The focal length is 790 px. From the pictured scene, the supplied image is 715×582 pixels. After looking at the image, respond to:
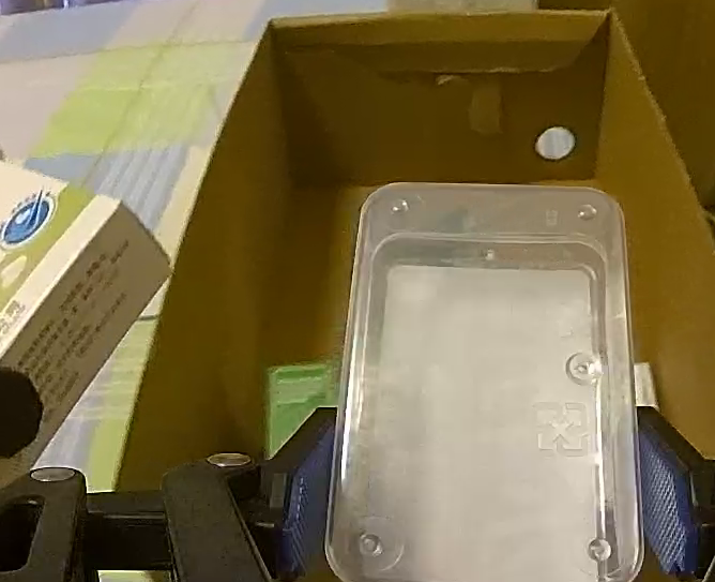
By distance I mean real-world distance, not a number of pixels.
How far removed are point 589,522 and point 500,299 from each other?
0.042 metres

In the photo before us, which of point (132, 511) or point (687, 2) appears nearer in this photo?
point (132, 511)

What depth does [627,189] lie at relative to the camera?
1.410 feet

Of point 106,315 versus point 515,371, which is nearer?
point 515,371

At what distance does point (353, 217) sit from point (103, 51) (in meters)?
0.373

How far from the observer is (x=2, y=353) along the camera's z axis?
16.1 centimetres

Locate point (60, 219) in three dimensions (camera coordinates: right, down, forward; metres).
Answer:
(-0.071, -0.016, 0.182)

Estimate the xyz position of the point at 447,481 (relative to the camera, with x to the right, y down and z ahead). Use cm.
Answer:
(1.4, 3.0, 12.4)

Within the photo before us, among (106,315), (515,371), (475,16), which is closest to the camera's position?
(515,371)

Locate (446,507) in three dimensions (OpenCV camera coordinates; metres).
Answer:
(0.013, 0.034, 0.122)

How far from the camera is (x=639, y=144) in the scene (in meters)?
0.399

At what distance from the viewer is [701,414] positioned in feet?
1.000

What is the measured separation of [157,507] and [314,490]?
2.8 cm

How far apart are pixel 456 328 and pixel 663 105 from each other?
2.826 feet

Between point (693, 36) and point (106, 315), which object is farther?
point (693, 36)

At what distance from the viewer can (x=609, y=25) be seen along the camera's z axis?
0.445 meters

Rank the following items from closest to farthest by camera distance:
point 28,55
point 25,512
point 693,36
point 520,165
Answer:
point 25,512 < point 520,165 < point 28,55 < point 693,36

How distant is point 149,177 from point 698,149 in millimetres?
691

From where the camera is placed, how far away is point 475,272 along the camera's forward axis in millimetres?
142

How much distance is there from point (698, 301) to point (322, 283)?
239mm

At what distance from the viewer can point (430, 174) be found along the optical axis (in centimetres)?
53.3

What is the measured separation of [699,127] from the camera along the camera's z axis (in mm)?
912

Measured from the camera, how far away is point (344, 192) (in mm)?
542
